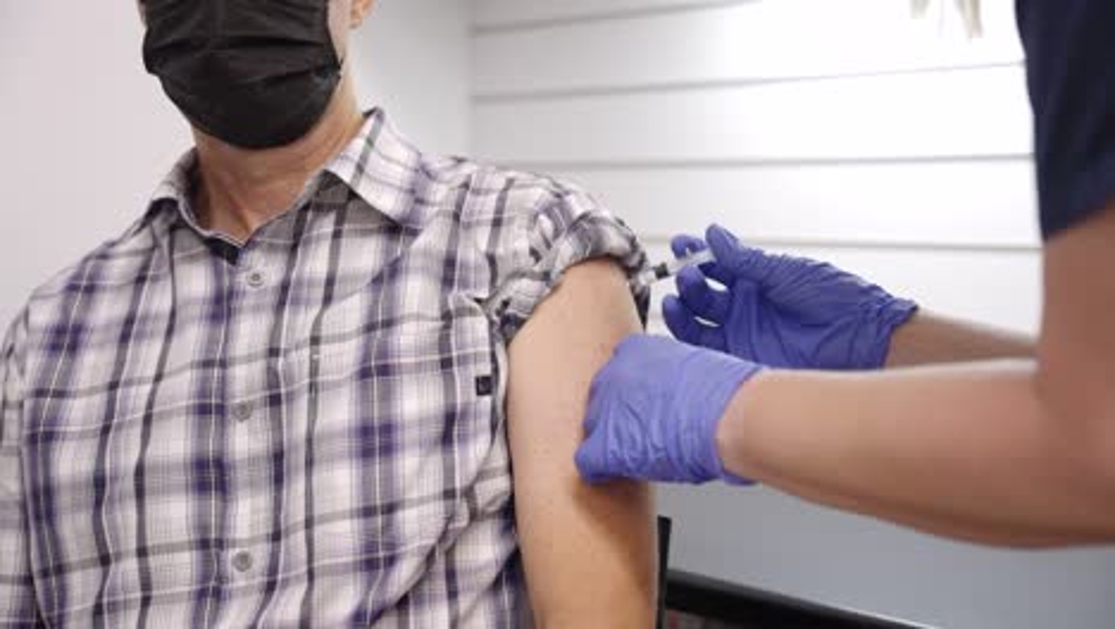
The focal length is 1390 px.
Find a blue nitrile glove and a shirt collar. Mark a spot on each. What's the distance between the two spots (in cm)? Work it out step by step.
Blue nitrile glove: at (782, 308), depth ≈ 111.2 cm
Shirt collar: at (351, 167), depth ≈ 96.1 cm
Difference across the image ≈ 33.6 cm
Depth difference = 111.2 − 96.1 = 15.1 cm
Straight-line distance = √(difference across the image² + depth difference²) = √(33.6² + 15.1²) = 36.8 cm
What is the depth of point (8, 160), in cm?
126.5
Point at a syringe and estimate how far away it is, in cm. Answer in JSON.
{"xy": [670, 270], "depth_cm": 104.8}
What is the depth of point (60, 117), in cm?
129.2
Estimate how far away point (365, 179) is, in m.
0.963
